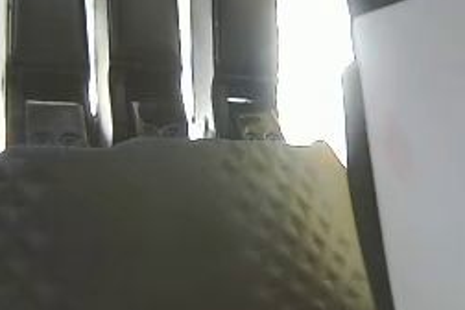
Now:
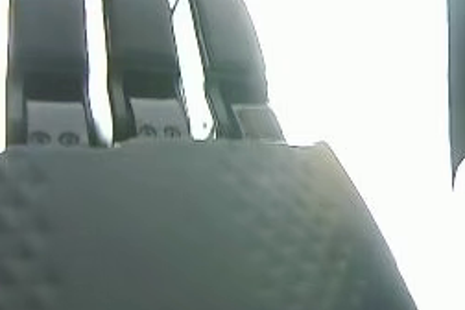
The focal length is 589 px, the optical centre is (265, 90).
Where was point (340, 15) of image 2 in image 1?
[321, 134]
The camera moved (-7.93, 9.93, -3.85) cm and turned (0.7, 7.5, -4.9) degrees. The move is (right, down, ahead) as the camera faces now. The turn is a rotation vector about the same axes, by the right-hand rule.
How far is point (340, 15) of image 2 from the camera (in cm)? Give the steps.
Match in image 1: (321, 134)
Lens distortion: small
Without the rotation = (321, 134) rotated by (-0.7, -7.5, 4.9) degrees = (240, 142)
Disparity in y = 142 - 15 = 127 px
Pixels from centre = 142 - 90 = 52 px
Depth = (focal length * move down - pixels from centre * move ahead) / disparity = (589 * 9.93 - 52 * (-3.85)) / 127 = (5848.77 - (-200.2)) / 127 = 6048.97 / 127 = 47.6 cm
